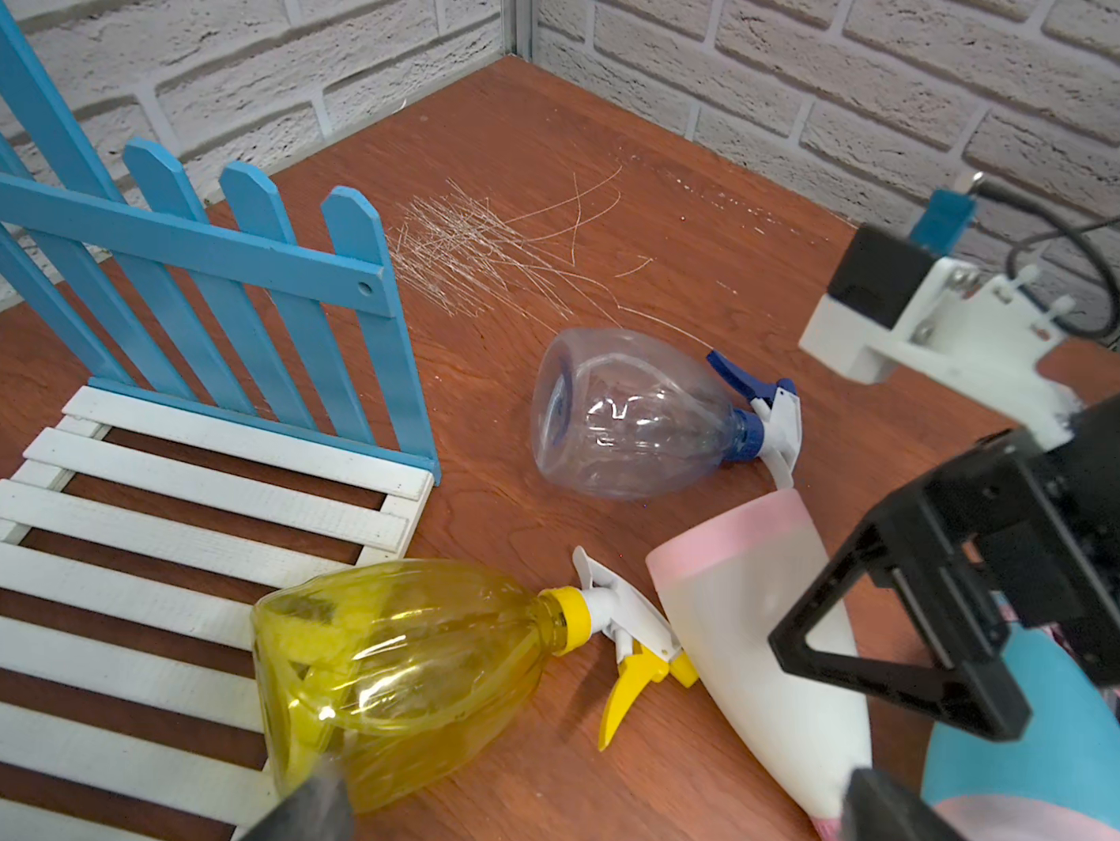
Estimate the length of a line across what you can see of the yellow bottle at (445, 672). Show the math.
Real span ≈ 12.0 cm
Edges: (262, 711), (566, 648)
Apparent span = √((566 − 262)² + (711 − 648)²) = 310 px
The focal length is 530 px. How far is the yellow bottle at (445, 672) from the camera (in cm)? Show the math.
Depth = focal length × real span / apparent span = 530 × 12.0 / 310 = 20.5 cm
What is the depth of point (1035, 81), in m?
0.436
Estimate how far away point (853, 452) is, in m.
0.389
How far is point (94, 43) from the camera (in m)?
0.358
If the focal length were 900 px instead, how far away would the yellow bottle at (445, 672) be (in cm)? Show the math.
Depth = focal length × real span / apparent span = 900 × 12.0 / 310 = 34.8 cm
